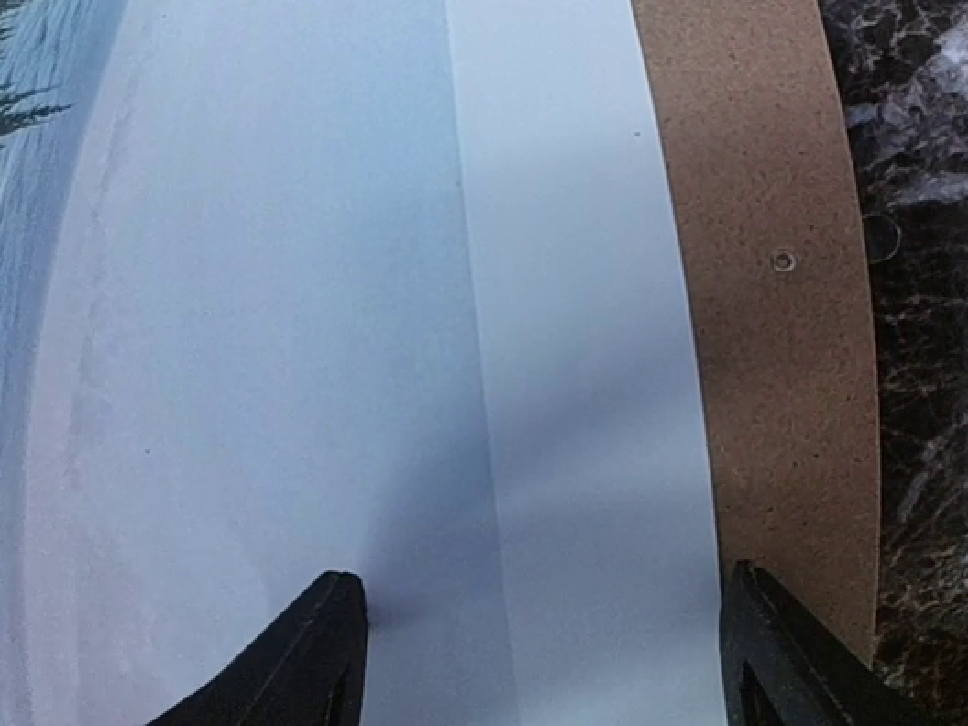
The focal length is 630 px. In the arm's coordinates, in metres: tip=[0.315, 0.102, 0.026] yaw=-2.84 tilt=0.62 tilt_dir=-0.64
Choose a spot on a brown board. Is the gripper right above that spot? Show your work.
Brown board: pixel (730, 30)
Where the gripper would land: (575, 573)
Error right in the image ≈ 0.029 m
Error up in the image ≈ 0.098 m
Image right, in the arm's axes = (cos(yaw), sin(yaw)) = (cos(-2.84), sin(-2.84)) = (-0.955, -0.297)
Image up, in the arm's axes = (-sin(yaw), cos(yaw)) = (0.297, -0.955)
Move = error right × image right + error up × image up = 0.029 × (-0.955, -0.297) + 0.098 × (0.297, -0.955) = (0.001, -0.102) m
Goal = tip + move = (0.315, 0.102) + (0.001, -0.102) = (0.316, 0.000) m
Length of the move = √(0.001² + (-0.102)²) = 0.102 m
Lined up (within 0.02 m)? 0.102 ≥ 0.02, so no
